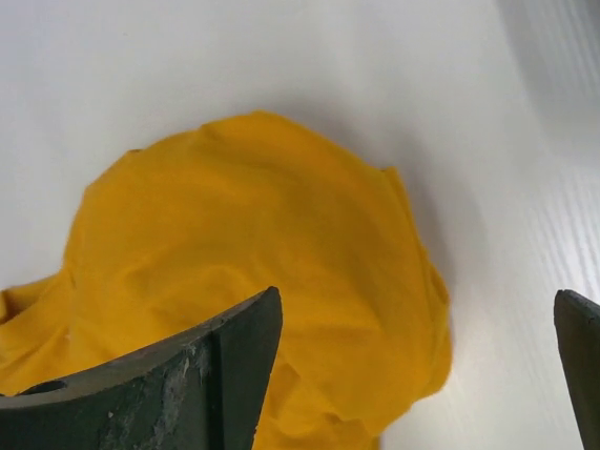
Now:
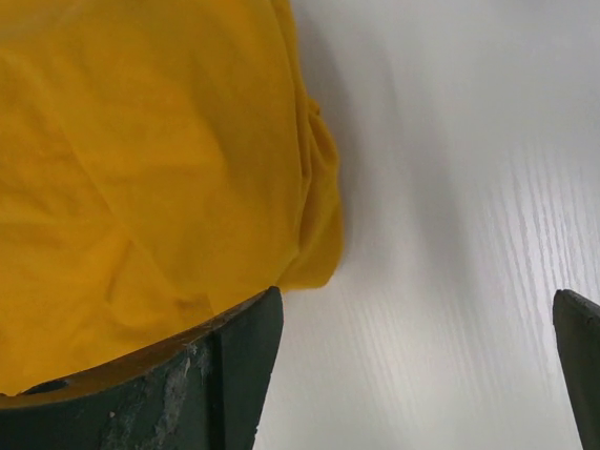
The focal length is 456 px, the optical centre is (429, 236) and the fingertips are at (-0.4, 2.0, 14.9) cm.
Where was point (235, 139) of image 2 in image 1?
[386, 309]
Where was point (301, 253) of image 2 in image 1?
[429, 377]
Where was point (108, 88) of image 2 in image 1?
[292, 280]
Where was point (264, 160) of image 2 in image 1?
[406, 319]
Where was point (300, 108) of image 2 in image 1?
[424, 271]
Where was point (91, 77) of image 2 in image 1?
[280, 274]
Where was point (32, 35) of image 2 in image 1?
[239, 249]
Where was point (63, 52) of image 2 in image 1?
[261, 259]
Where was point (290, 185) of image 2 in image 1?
[423, 332]
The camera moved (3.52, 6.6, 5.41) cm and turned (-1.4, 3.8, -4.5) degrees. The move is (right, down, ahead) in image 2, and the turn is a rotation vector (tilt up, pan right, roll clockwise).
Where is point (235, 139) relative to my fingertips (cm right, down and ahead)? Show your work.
Same point in image 1: (386, 309)
Lens distortion: small
Corrected for the turn = (386, 309) rotated by (1.4, -3.8, 4.5) degrees = (350, 293)
Shift in y = 293 - 139 = 154 px
Pixels from centre = 293 - 236 = 57 px
Depth = (focal length * move down - pixels from centre * move ahead) / shift = (456 * 6.6 - 57 * 5.41) / 154 = (3009.6 - 308.37) / 154 = 2701.23 / 154 = 17.5 cm
Right of the camera = (x - centre x) * depth / focal length = (235 - 429) * 17.5 / 456 = -7.4 cm
Down from the camera = (y - centre y) * depth / focal length = (139 - 236) * 17.5 / 456 = -3.7 cm
From the fingertips = (right, down, depth) - fingertips = (-7.4, -3.7, 17.5) - (-0.4, 2.0, 14.9) = (-7.0, -5.7, 2.6) cm
If I closed now, would that point be between the fingertips? no
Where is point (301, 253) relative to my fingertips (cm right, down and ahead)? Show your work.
Same point in image 1: (429, 377)
Lens distortion: small
Corrected for the turn = (429, 377) rotated by (1.4, -3.8, 4.5) degrees = (388, 364)
Shift in y = 364 - 253 = 111 px
Pixels from centre = 364 - 236 = 128 px
Depth = (focal length * move down - pixels from centre * move ahead) / shift = (456 * 6.6 - 128 * 5.41) / 111 = (3009.6 - 692.48) / 111 = 2317.12 / 111 = 20.9 cm
Right of the camera = (x - centre x) * depth / focal length = (301 - 429) * 20.9 / 456 = -5.9 cm
Down from the camera = (y - centre y) * depth / focal length = (253 - 236) * 20.9 / 456 = 0.8 cm
From the fingertips = (right, down, depth) - fingertips = (-5.9, 0.8, 20.9) - (-0.4, 2.0, 14.9) = (-5.5, -1.2, 6.0) cm
If I closed now, would that point be between the fingertips? no
